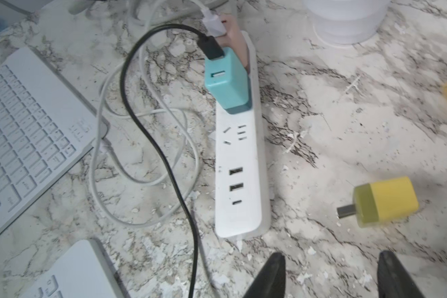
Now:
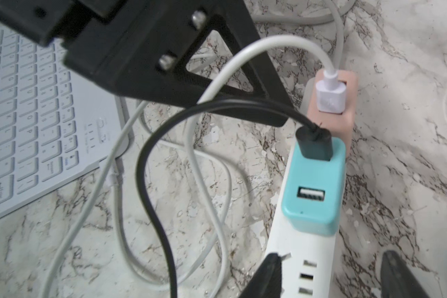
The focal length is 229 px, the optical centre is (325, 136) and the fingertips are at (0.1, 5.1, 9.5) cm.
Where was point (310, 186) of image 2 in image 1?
[217, 71]
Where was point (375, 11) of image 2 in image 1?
out of view
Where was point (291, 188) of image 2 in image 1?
[208, 76]
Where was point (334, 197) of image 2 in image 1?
[230, 71]
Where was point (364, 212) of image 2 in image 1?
[276, 102]
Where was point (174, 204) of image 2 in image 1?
[154, 146]
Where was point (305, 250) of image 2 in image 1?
[237, 121]
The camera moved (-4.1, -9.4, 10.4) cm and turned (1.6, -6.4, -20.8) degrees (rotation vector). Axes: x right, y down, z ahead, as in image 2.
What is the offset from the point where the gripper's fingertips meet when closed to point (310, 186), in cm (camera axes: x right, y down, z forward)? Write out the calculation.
Same point in image 1: (217, 71)
Lens distortion: small, but non-square pixels can throw off triangulation
Estimated depth ≈ 10.5 cm
Right of the camera ≈ -0.7 cm
Down from the camera ≈ 2.1 cm
From the fingertips = (right, down, depth) − fingertips = (-0.7, 2.1, 10.5) − (0.1, 5.1, 9.5) = (-0.8, -3.0, 1.0) cm
Between the fingers? no
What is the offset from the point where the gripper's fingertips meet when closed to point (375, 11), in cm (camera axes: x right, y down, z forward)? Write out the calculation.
Same point in image 1: out of view, so can't triangulate
Estimated depth ≈ 27.2 cm
Right of the camera ≈ 6.0 cm
Down from the camera ≈ -13.9 cm
From the fingertips = (right, down, depth) − fingertips = (6.0, -13.9, 27.2) − (0.1, 5.1, 9.5) = (5.9, -19.0, 17.7) cm
Between the fingers? no
